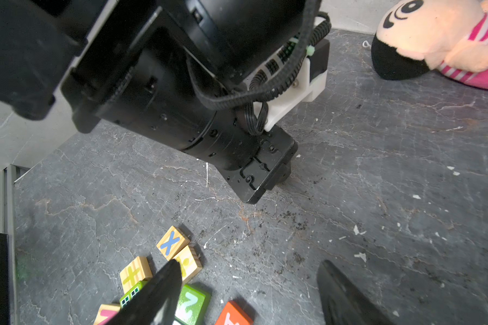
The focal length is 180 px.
- Passing an item from the spot of the cube located at (175,240) to the spot of the plush doll, which image direction does it move: right or left?
- right
- For an arm entering from the right edge of the camera's view, which of the plush doll or the block located at (137,272) is first in line?
- the plush doll
- Should a centred tool travel towards or away from the right side of the frame to grab the block located at (137,272)?
- away from
- Starting a slow upward pan at the bottom of the picture, which would a viewer see before the other: the plush doll or the cube located at (175,240)?
- the cube
